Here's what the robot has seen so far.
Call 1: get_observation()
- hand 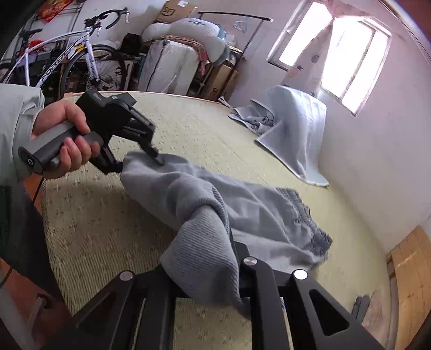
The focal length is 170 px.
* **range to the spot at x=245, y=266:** 7.7 cm
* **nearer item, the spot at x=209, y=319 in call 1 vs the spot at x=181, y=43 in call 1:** the spot at x=209, y=319 in call 1
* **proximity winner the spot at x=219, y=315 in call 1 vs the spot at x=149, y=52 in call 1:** the spot at x=219, y=315 in call 1
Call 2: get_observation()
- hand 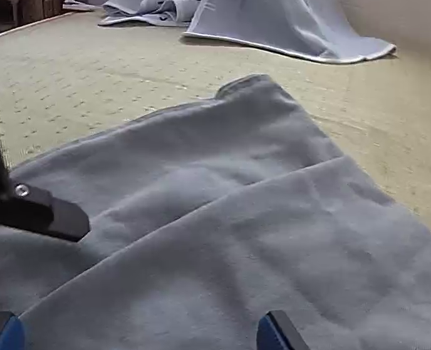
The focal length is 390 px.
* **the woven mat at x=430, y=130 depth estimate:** 54.8 cm
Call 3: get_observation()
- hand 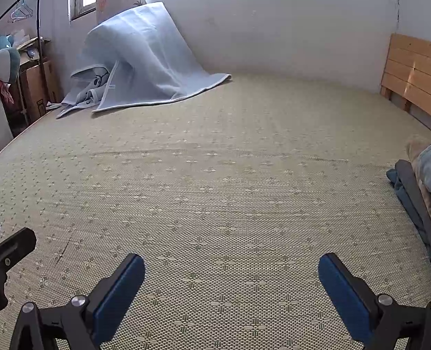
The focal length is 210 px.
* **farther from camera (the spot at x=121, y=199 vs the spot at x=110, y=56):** the spot at x=110, y=56
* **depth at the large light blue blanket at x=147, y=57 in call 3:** 71.8 cm
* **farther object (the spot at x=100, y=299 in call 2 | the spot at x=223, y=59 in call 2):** the spot at x=223, y=59 in call 2
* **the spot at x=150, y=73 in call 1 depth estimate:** 96.9 cm
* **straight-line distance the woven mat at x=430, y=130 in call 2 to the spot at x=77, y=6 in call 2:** 116.3 cm
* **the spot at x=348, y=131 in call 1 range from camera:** 96.9 cm
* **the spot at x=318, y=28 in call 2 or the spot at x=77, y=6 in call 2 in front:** the spot at x=318, y=28 in call 2
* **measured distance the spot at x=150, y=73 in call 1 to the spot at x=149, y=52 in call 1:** 29.4 cm
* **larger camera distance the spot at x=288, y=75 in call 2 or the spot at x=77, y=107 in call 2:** the spot at x=288, y=75 in call 2
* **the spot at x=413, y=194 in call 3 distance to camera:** 23.7 cm
